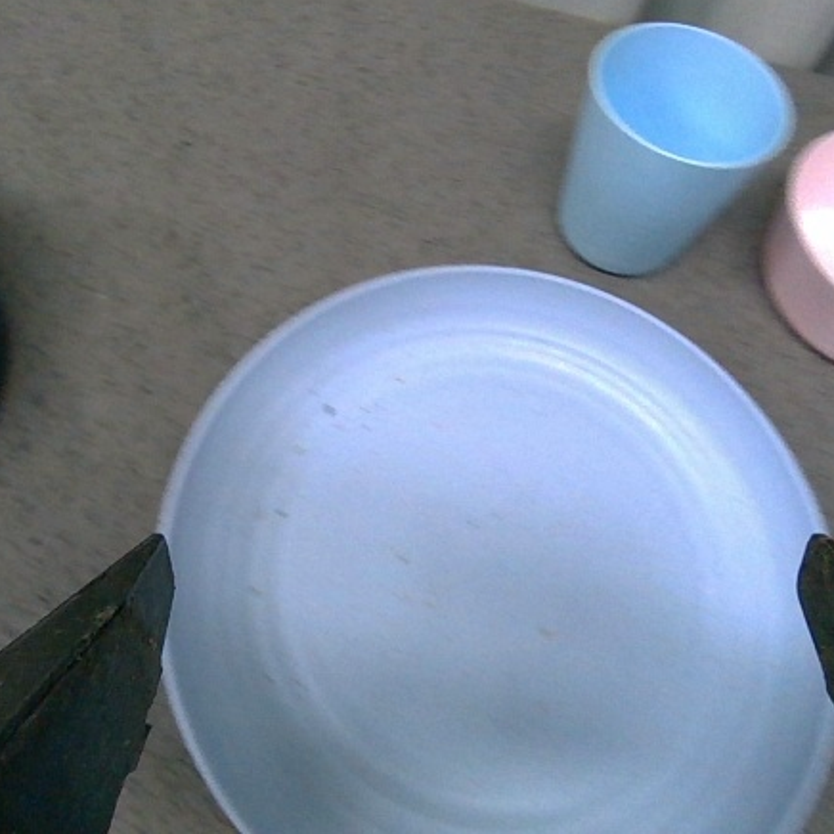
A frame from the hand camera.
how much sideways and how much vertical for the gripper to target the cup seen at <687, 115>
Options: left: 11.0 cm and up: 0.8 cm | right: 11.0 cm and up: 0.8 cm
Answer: right: 11.0 cm and up: 0.8 cm
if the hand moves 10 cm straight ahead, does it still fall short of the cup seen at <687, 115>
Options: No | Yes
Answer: Yes
